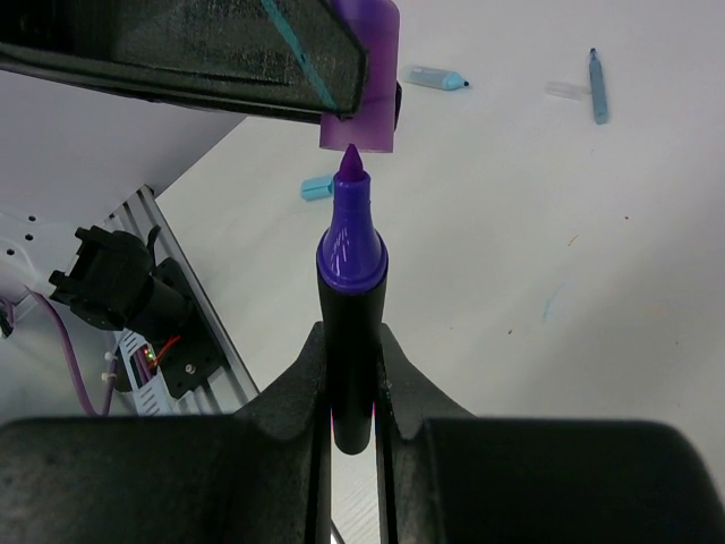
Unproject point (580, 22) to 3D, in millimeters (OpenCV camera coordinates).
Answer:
(249, -283, 494)

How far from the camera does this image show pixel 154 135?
0.690 metres

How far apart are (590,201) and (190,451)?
419 millimetres

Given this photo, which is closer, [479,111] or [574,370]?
[574,370]

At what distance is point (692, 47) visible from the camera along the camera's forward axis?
417 millimetres

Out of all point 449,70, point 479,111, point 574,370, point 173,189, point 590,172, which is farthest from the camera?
point 173,189

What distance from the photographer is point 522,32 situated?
526 millimetres

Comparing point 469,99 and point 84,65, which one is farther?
point 469,99

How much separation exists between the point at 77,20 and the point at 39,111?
641 mm

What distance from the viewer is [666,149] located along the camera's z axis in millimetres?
379

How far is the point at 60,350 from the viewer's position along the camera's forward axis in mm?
601

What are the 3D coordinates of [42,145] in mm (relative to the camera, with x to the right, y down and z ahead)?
(-447, -179, 616)

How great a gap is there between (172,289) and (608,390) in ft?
1.441

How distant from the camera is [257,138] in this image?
2.138 ft

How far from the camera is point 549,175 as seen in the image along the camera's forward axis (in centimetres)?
41.5

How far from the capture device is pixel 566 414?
1.030 ft

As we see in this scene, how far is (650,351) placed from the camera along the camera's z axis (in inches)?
12.23

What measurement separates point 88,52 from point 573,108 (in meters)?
0.456

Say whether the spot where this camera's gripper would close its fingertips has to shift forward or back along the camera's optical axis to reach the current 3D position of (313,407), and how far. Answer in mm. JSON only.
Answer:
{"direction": "back", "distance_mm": 67}

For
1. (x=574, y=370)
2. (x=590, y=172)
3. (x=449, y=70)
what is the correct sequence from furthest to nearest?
(x=449, y=70) > (x=590, y=172) > (x=574, y=370)

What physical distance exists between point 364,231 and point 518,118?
1.419 ft

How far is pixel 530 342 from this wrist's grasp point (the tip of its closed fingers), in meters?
0.244

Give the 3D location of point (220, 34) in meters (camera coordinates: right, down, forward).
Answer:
(-0.028, -0.048, 0.089)

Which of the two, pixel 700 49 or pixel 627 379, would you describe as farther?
pixel 700 49

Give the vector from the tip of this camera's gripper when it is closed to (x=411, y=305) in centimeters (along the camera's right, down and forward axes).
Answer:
(4.9, 0.9, 26.0)

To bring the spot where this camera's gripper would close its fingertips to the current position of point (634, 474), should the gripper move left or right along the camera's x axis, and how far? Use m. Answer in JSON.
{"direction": "right", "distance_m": 0.022}

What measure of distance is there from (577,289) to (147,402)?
44.8cm
